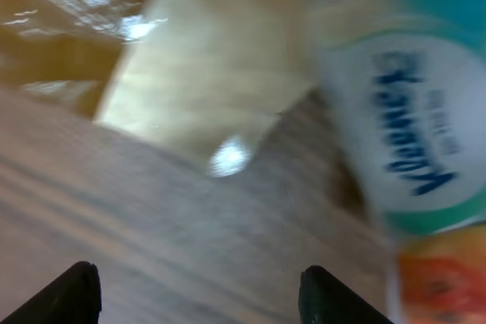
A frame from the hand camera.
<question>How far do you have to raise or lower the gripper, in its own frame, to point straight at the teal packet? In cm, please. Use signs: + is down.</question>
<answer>-6.3</answer>
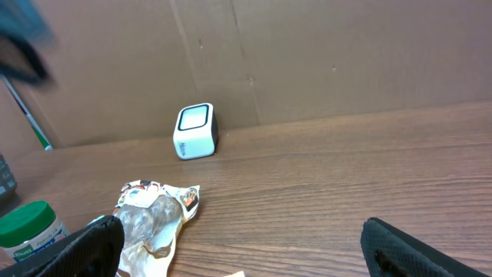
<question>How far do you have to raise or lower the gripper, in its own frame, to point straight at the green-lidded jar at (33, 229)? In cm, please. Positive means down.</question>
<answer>17.7</answer>
